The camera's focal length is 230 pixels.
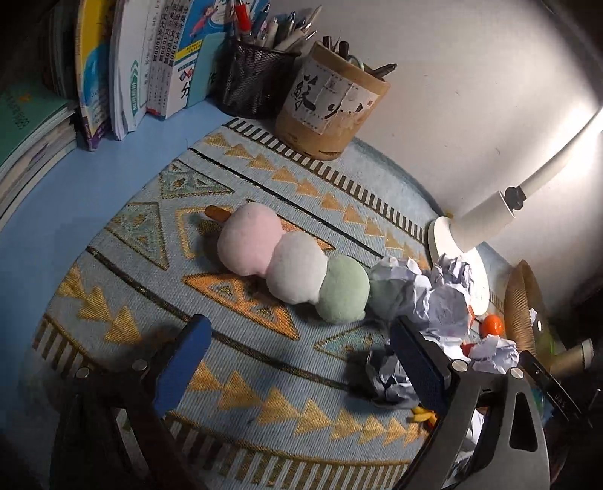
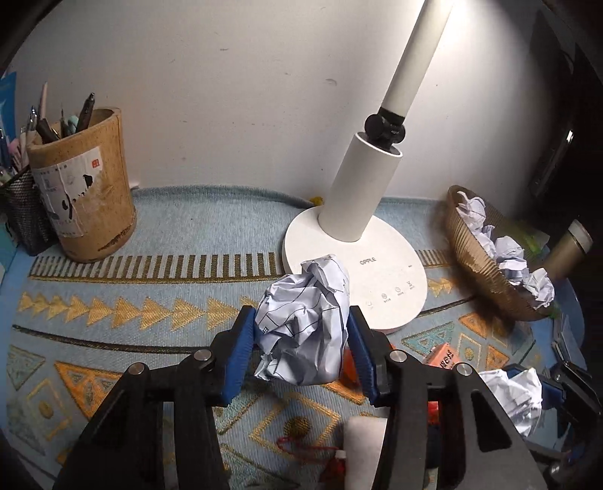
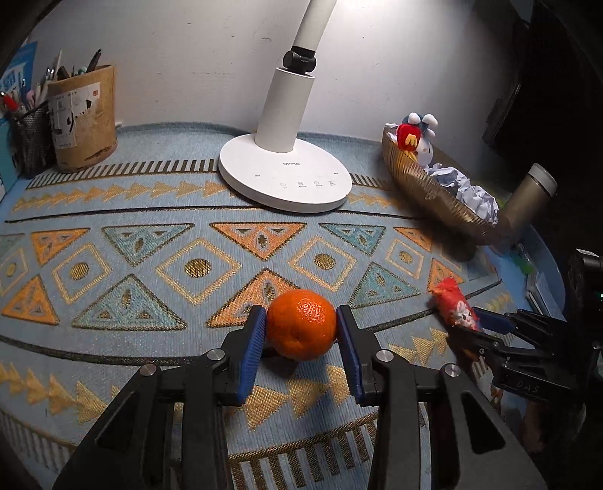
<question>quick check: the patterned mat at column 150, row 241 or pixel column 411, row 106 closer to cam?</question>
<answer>the patterned mat at column 150, row 241</answer>
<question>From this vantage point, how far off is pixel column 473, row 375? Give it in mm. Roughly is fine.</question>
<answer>148 mm</answer>
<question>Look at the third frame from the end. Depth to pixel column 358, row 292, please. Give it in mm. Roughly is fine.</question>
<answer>156 mm</answer>
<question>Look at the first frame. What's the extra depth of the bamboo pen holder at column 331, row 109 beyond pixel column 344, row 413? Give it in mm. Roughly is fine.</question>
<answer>64 mm</answer>
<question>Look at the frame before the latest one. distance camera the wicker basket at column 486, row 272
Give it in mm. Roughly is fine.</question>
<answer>201 mm</answer>
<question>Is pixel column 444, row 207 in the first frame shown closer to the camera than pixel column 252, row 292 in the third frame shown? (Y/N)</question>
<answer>N</answer>
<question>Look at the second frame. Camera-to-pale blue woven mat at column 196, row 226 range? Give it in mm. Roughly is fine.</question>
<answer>217 mm</answer>
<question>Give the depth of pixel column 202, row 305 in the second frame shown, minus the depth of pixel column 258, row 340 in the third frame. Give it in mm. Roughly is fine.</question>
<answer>69 mm</answer>
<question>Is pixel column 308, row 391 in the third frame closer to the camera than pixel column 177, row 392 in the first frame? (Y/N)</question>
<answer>N</answer>
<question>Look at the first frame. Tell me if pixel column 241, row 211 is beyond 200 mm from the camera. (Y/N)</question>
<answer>N</answer>
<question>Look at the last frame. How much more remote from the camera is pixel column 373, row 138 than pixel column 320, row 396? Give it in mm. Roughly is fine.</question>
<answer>248 mm</answer>
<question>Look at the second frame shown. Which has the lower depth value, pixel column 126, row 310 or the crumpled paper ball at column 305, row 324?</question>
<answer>the crumpled paper ball at column 305, row 324</answer>
